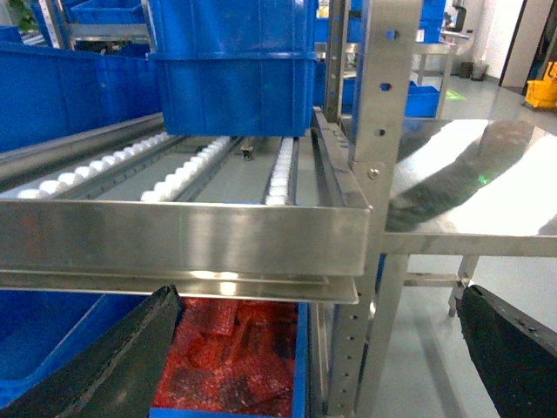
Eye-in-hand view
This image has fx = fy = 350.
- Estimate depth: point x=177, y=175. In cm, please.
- 48.2 centimetres
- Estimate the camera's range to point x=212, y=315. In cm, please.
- 86.9 centimetres
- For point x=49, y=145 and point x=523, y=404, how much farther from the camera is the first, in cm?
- 46.8 centimetres
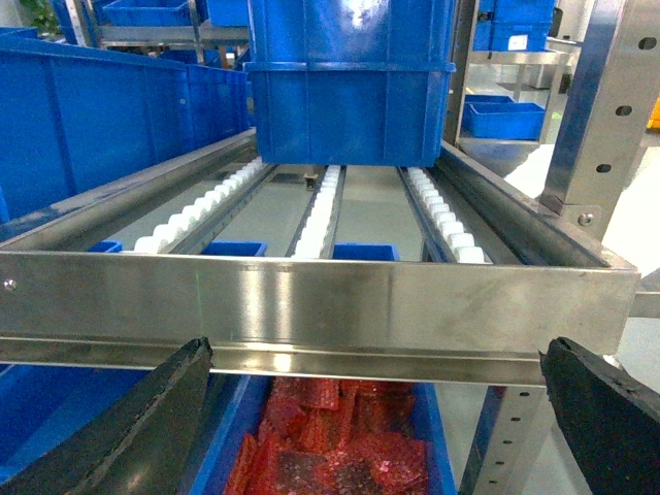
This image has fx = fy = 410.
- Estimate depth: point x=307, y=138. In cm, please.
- 72.8 centimetres
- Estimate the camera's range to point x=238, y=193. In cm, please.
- 60.0 centimetres
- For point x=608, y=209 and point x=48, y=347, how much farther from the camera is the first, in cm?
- 6.5 centimetres
